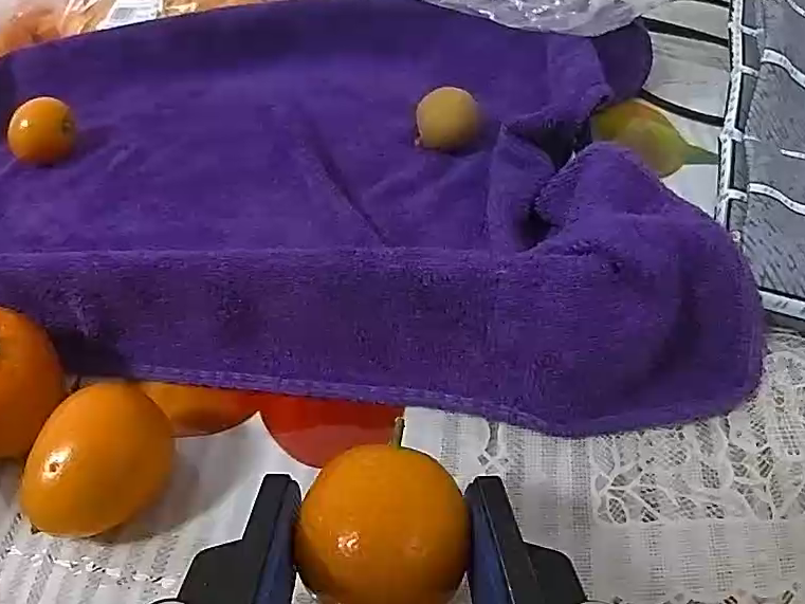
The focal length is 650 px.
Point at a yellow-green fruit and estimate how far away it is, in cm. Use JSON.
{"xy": [446, 117], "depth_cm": 22.6}
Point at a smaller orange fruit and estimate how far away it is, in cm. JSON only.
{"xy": [383, 546], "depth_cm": 9.9}
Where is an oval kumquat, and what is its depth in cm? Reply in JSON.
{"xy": [97, 456], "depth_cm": 13.4}
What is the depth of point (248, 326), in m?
0.160
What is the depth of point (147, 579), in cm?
13.7
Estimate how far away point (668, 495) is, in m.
0.136
